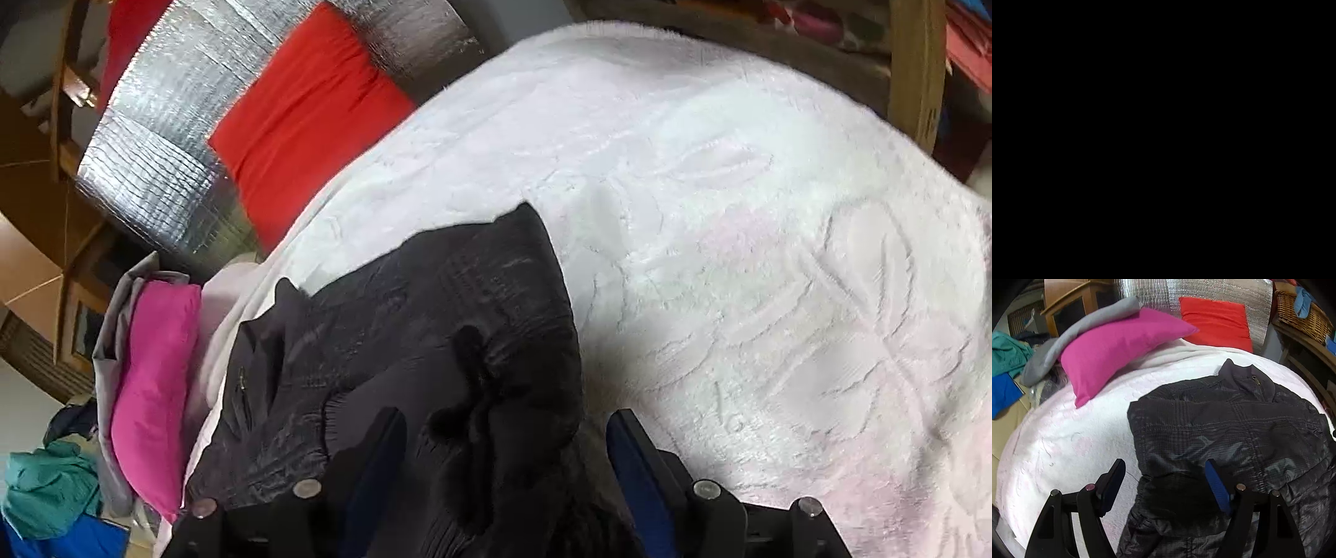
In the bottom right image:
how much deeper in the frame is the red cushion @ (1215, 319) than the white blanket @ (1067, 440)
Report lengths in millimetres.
274 mm

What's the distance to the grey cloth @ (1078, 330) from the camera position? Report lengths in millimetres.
226 mm

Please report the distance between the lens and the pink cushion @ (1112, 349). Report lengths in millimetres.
253 mm

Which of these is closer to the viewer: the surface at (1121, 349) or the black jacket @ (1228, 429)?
the black jacket @ (1228, 429)

